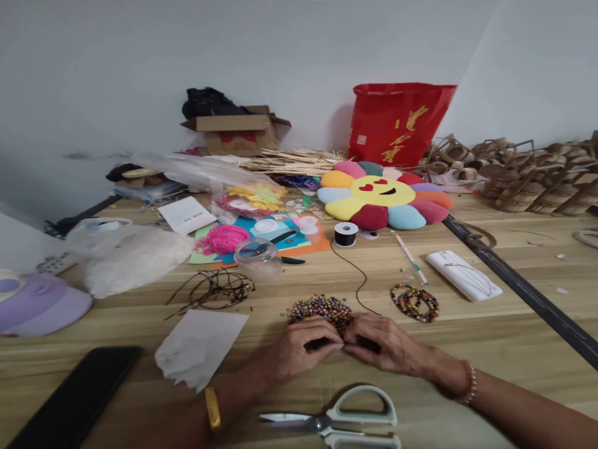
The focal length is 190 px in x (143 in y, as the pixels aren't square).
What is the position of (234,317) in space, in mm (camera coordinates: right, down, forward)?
(-116, 227, 374)

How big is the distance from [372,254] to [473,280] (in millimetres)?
216

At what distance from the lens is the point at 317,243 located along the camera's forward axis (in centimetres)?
51.9

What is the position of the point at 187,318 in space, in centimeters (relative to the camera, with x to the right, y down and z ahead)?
(-19.9, 22.8, 38.4)

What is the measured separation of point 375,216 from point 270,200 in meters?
0.344

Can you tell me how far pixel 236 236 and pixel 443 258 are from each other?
50.6cm

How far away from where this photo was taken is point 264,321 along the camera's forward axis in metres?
0.360

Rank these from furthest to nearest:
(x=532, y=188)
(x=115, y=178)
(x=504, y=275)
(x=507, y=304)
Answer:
(x=115, y=178) > (x=532, y=188) > (x=504, y=275) > (x=507, y=304)

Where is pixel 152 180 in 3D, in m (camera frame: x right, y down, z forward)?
(-0.500, -0.201, 0.774)

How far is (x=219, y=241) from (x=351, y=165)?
23.80 inches

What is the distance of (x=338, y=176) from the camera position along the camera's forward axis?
2.407 feet

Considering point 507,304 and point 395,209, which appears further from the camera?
point 395,209

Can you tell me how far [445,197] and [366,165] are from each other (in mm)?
337

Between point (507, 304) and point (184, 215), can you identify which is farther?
point (184, 215)

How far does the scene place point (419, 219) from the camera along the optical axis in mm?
524

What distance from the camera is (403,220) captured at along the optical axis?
20.74 inches

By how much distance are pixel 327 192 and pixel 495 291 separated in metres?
0.552

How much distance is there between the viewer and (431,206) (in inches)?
22.11

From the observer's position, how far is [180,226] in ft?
1.905

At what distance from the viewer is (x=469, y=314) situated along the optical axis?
0.311 metres

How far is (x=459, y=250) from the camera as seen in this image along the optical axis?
442 millimetres

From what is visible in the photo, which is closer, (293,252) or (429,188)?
(293,252)

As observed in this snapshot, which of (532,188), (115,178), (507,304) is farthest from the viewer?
(115,178)
